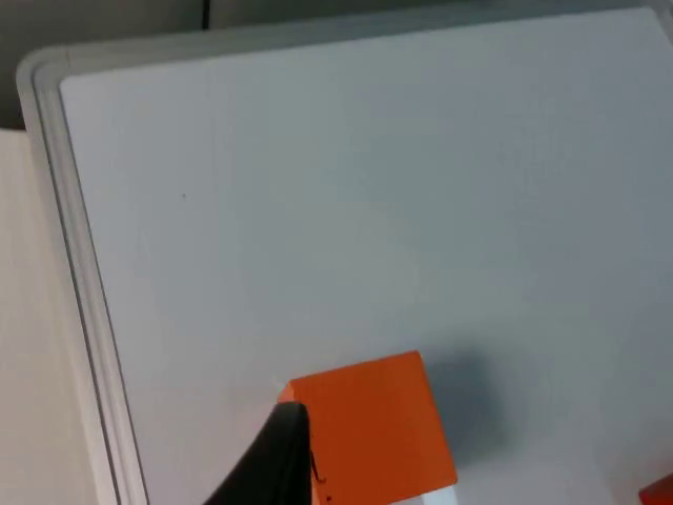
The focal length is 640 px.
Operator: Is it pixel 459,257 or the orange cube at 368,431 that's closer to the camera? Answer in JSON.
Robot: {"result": "orange cube at 368,431"}
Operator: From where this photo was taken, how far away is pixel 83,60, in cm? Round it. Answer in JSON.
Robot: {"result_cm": 34}
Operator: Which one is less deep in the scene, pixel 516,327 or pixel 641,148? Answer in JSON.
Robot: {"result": "pixel 516,327"}
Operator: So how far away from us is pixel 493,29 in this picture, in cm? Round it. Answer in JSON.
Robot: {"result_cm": 41}
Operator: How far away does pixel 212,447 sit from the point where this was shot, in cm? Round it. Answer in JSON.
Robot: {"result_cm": 27}
